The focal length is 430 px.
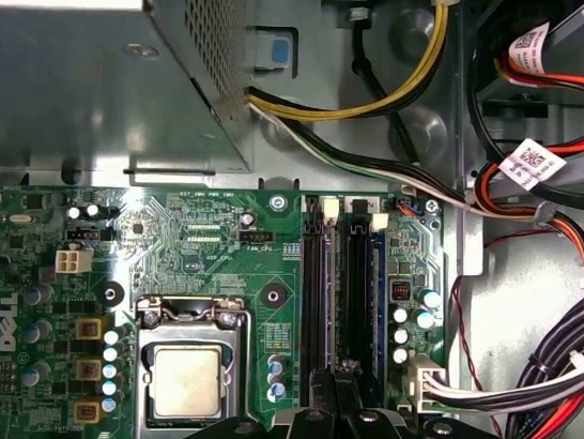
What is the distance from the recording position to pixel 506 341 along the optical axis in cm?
21.3

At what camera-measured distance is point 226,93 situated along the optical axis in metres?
0.129

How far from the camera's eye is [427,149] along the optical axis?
0.692 feet

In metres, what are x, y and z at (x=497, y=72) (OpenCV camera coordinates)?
(0.084, -0.060, 0.168)

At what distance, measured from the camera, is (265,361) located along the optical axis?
19.7cm

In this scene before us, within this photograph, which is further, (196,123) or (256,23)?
(256,23)

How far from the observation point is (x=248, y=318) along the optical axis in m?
0.196

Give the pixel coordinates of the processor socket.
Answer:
(186, 381)

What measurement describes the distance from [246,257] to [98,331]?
0.238 ft

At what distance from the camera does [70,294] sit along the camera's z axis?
198 mm

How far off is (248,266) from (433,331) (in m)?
0.090

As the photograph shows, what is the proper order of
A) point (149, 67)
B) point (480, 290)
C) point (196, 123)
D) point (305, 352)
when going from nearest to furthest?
point (149, 67), point (196, 123), point (305, 352), point (480, 290)

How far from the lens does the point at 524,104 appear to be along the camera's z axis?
0.207 metres

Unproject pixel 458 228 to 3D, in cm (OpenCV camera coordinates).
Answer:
(8.2, 0.5, 20.6)

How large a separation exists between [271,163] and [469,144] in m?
0.099

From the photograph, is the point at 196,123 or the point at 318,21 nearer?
the point at 196,123

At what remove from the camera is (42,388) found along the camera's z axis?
196 mm

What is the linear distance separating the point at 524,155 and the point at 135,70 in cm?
11.2
